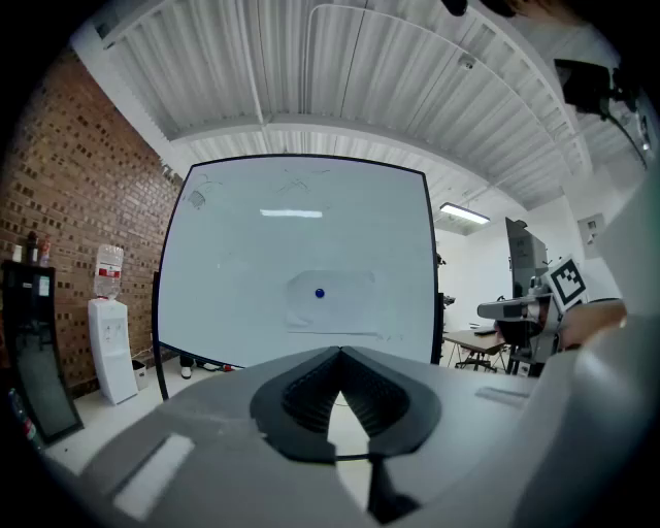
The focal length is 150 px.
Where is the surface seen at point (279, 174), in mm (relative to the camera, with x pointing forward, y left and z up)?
(472, 172, 301)

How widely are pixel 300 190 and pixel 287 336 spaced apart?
1.471 ft

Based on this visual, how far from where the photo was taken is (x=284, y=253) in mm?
439

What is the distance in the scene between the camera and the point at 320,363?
8.0cm

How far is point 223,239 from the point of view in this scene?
1.420ft

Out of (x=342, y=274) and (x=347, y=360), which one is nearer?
(x=347, y=360)

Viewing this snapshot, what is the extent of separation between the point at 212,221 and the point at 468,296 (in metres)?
4.96

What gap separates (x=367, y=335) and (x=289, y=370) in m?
0.41

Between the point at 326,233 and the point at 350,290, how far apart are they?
0.589 ft

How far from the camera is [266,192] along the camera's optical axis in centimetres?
46.1

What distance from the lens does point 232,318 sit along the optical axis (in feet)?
1.33

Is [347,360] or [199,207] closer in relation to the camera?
[347,360]

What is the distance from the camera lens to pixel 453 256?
11.281 feet

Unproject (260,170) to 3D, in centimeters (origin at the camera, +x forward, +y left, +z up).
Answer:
(47.1, 24.7, 32.6)

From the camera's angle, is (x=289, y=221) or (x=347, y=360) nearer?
(x=347, y=360)

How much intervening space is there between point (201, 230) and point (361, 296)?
1.851 feet

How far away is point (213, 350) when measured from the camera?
15.09 inches

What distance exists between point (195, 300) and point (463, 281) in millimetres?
4857

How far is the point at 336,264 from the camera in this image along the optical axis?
0.44 metres

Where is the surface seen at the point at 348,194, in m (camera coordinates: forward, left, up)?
(0.475, -0.055, 0.223)

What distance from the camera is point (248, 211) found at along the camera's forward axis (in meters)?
0.45
